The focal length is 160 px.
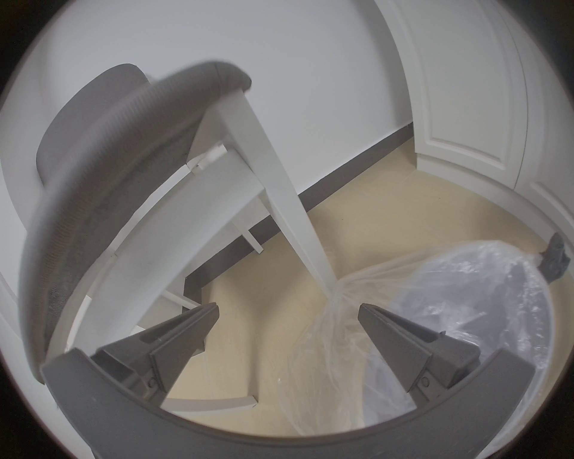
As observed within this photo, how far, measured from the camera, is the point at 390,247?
1.261 feet

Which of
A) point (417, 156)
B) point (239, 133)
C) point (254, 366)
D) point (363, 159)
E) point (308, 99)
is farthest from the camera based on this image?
point (363, 159)

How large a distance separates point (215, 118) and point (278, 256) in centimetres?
50.4

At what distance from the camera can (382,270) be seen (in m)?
0.354

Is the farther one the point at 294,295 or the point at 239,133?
the point at 294,295

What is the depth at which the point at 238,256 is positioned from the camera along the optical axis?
617mm

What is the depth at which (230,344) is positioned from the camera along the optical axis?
0.384 m

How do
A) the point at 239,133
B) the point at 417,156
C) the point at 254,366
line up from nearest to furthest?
the point at 239,133, the point at 254,366, the point at 417,156

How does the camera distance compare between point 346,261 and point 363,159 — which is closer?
point 346,261

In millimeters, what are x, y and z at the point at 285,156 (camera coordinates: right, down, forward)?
(-6, -259, 508)

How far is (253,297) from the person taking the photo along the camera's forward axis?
0.473 meters

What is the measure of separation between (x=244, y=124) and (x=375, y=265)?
0.423 m

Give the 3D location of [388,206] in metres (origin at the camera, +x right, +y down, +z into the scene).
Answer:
(0.356, -0.082, 0.480)

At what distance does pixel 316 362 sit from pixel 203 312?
0.333 meters

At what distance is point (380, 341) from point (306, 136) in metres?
0.587

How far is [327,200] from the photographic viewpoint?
65.4 centimetres

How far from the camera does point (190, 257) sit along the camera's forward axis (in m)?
0.096

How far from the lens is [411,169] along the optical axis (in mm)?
541

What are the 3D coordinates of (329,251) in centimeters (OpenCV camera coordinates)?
(13.5, 6.6, 47.6)

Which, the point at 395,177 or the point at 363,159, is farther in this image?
the point at 363,159

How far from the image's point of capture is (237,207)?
0.359 feet

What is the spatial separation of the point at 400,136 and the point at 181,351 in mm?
1098

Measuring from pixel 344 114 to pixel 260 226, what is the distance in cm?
56.1
